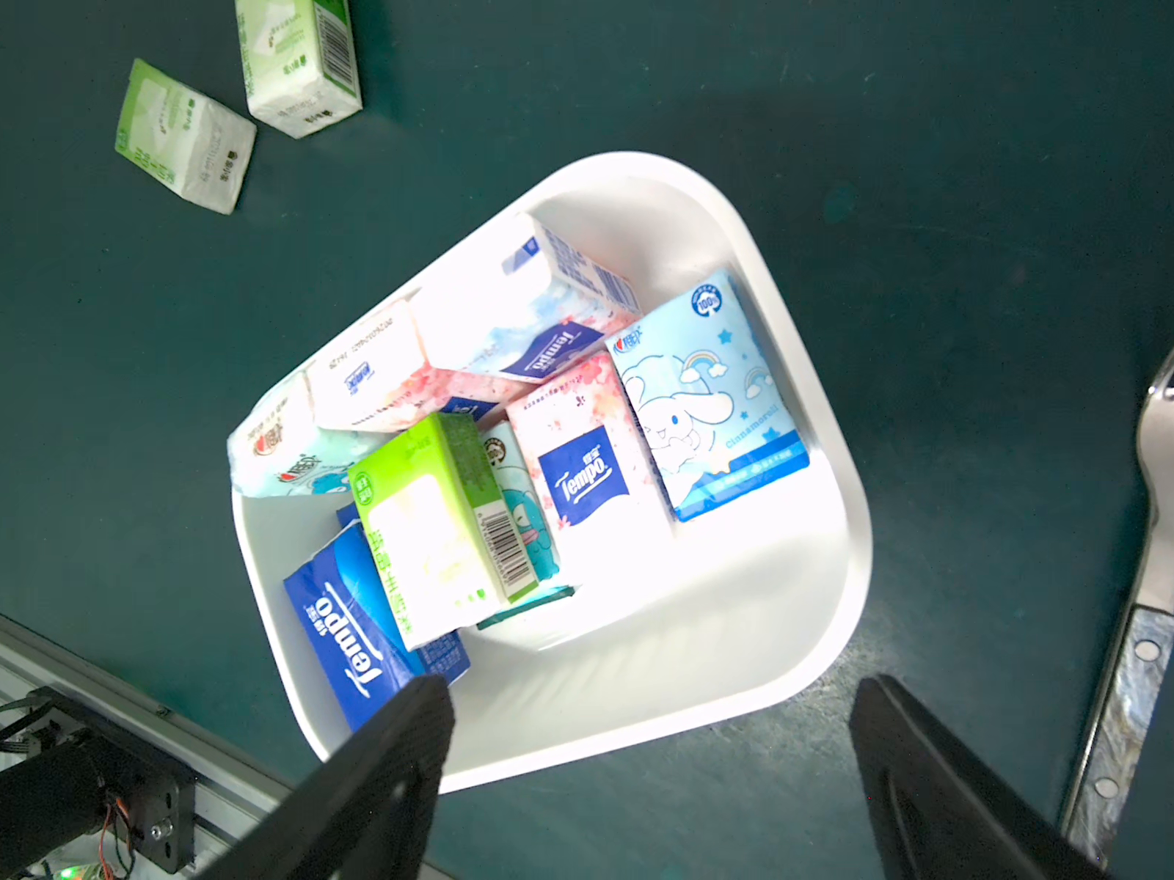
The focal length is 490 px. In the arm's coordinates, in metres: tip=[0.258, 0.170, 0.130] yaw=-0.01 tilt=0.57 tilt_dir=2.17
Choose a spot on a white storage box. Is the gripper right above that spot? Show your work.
White storage box: pixel (735, 631)
Going straight down, the gripper lands at: (744, 560)
Gap right in the picture ≈ 0.000 m
Gap up in the picture ≈ -0.021 m
Picture right, in the arm's axes = (cos(yaw), sin(yaw)) = (cos(-0.01), sin(-0.01)) = (1.000, -0.010)
Picture up, in the arm's axes = (-sin(yaw), cos(yaw)) = (0.010, 1.000)
Move = gap right × picture right + gap up × picture up = 0.000 × (1.000, -0.010) + (-0.021) × (0.010, 1.000) = (0.000, -0.021) m
New position = tip + move = (0.258, 0.170) + (0.000, -0.021) = (0.258, 0.149) m
Length of the move = √(0.000² + (-0.021)²) = 0.021 m
Lined up (within 0.02 m)? 0.021 ≥ 0.02, so no
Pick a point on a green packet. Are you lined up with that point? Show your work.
Green packet: pixel (182, 136)
Going straight down, the gripper lands at: (744, 560)
Gap right in the picture ≈ -0.309 m
Gap up in the picture ≈ 0.205 m
Picture right, in the arm's axes = (cos(yaw), sin(yaw)) = (cos(-0.01), sin(-0.01)) = (1.000, -0.010)
Picture up, in the arm's axes = (-sin(yaw), cos(yaw)) = (0.010, 1.000)
Move = gap right × picture right + gap up × picture up = -0.309 × (1.000, -0.010) + 0.205 × (0.010, 1.000) = (-0.307, 0.208) m
New position = tip + move = (0.258, 0.170) + (-0.307, 0.208) = (-0.049, 0.378) m
Length of the move = √((-0.307)² + 0.208²) = 0.371 m
Lined up (within 0.02 m)? 0.371 ≥ 0.02, so no
